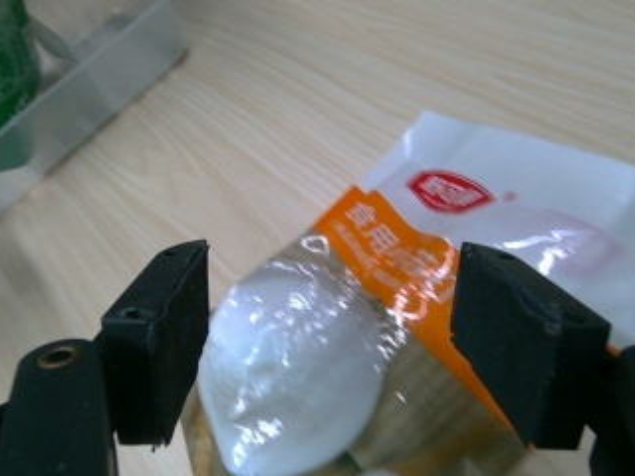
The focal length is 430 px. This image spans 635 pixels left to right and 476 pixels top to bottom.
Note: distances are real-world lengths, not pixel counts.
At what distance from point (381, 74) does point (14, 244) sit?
0.916ft

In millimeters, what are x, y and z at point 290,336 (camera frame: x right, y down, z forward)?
(-11, 41, 178)

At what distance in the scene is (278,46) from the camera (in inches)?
12.77

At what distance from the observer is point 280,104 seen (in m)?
0.29

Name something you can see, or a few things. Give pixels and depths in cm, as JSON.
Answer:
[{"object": "white-filled packet", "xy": [306, 365], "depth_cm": 16.8}]

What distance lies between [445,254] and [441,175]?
0.05 metres

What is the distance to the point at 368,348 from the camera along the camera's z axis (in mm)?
166

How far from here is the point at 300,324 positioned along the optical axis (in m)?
0.18

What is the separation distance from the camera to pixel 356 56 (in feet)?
0.98

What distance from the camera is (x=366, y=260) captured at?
0.646 feet

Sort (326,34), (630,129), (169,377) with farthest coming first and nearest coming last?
(326,34)
(630,129)
(169,377)

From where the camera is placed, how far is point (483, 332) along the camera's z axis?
0.09 m

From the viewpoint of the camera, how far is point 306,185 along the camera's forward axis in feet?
0.84

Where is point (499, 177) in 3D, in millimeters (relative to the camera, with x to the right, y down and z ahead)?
(81, -27, 198)

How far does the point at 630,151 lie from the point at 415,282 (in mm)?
139

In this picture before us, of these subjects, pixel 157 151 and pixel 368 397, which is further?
pixel 157 151

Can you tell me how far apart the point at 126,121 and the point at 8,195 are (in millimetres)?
99

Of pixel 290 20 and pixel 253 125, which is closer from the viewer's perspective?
pixel 253 125
